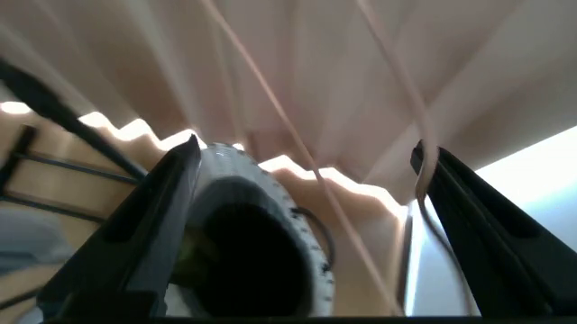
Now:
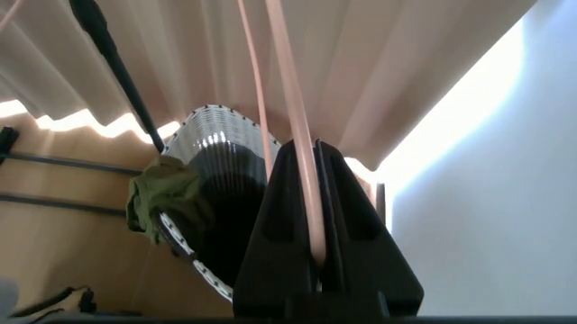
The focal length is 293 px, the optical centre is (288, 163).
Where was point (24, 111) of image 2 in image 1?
hidden
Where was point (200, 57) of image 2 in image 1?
[211, 82]
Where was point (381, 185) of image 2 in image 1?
[410, 219]
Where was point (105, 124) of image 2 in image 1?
[118, 127]
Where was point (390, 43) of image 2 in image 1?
[443, 92]
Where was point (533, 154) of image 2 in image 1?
out of view
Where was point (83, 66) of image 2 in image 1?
[90, 78]
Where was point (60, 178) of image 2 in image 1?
[74, 183]
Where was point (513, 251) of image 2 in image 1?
out of view
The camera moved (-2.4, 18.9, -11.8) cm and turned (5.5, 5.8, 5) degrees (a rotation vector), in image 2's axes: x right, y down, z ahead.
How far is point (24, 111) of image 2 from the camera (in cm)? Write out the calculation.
Match in image 1: hidden, so can't triangulate
Depth ≈ 115.6 cm
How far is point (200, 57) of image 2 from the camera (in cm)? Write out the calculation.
Match in image 1: (211, 82)
Lens distortion: small
Without the rotation = (211, 82) rotated by (-5.5, -5.8, -5) degrees = (175, 118)
Disparity in y = 118 − 57 = 61 px
Pixels from centre = 118 − 163 = -45 px
Depth = (focal length × move down − pixels from centre × move ahead) ÷ disparity = (293 × 18.9 − (-45) × (-11.8)) ÷ 61 = (5537.7 − 531) ÷ 61 = 5006.7 ÷ 61 = 82.1 cm
